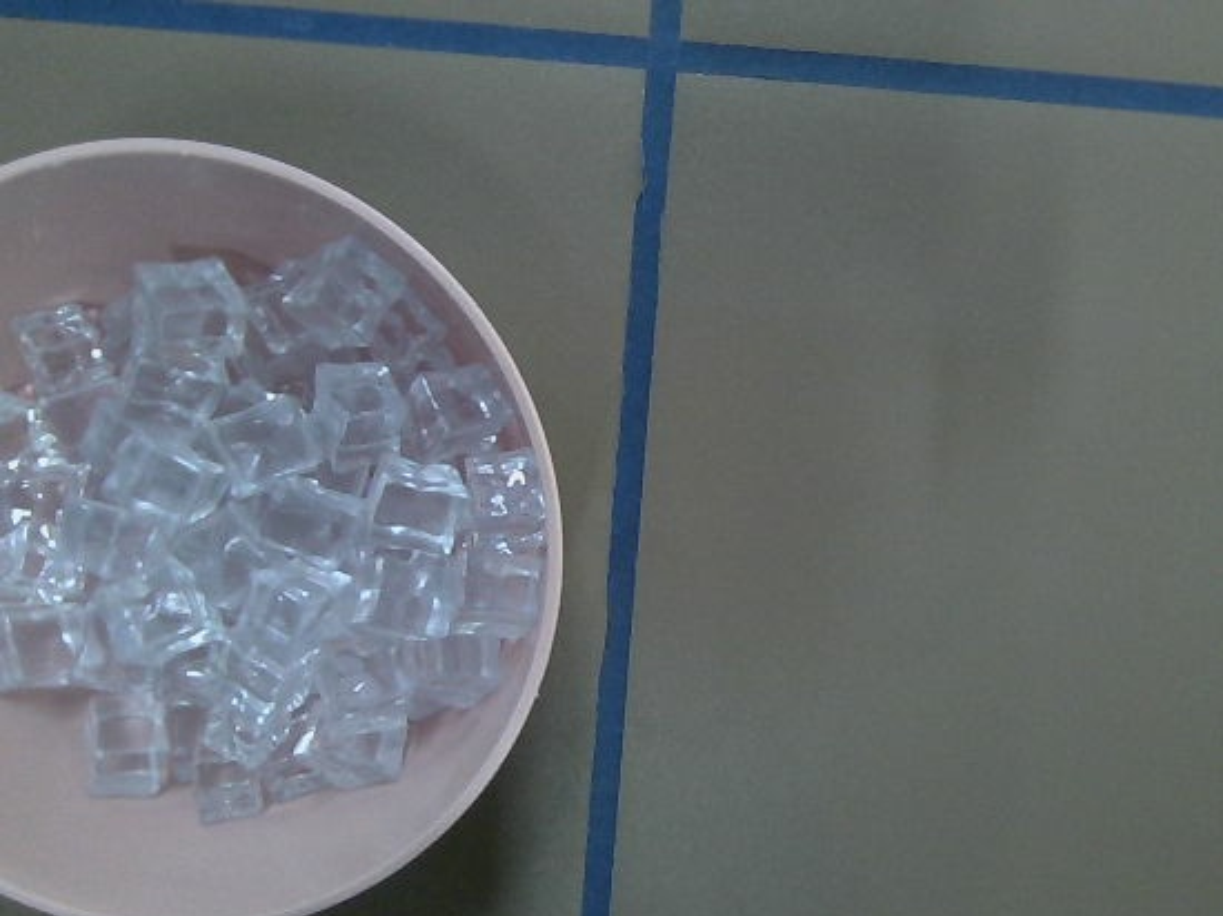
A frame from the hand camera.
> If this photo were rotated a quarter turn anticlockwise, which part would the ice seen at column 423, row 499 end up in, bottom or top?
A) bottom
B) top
A
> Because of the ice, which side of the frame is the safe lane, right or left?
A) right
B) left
A
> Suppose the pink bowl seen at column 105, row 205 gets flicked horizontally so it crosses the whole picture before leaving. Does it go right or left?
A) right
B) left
A
